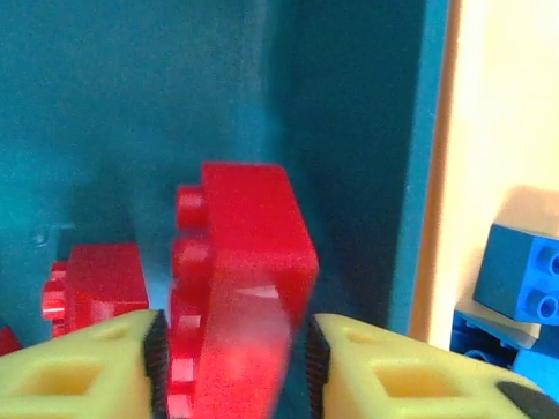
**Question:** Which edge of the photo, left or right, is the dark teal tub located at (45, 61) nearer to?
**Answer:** left

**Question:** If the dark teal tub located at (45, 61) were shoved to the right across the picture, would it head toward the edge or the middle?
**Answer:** the middle

